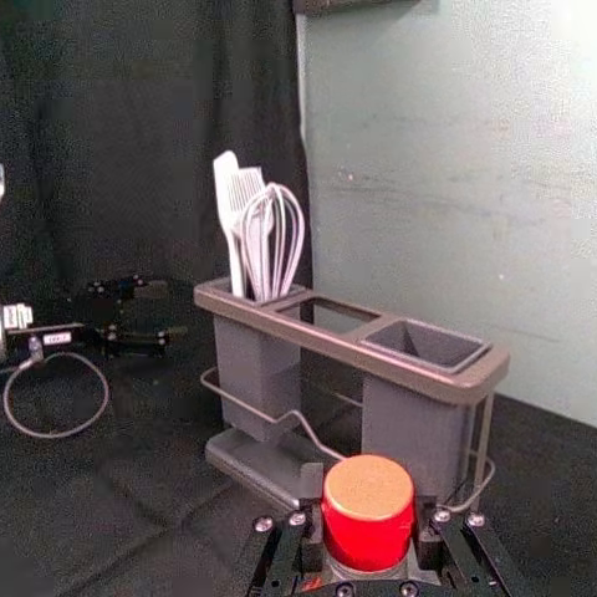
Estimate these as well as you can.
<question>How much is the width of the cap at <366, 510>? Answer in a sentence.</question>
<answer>The cap at <366, 510> is approximately 26 millimeters in width.</answer>
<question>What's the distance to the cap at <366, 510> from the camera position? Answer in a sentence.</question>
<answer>The cap at <366, 510> lies at roughly 133 millimeters from the camera.</answer>
